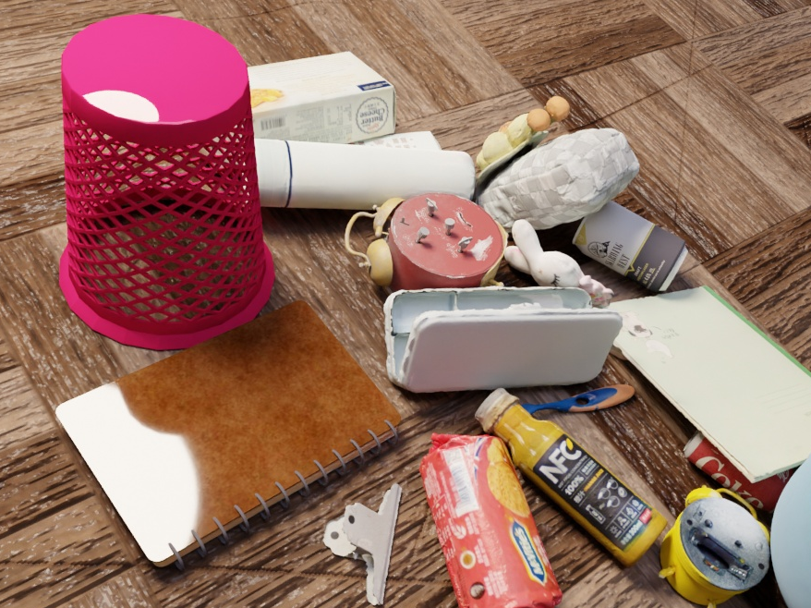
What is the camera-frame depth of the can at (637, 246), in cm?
92.3
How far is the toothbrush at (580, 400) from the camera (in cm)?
80.8
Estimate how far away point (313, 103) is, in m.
0.868
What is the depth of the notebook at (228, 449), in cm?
69.6
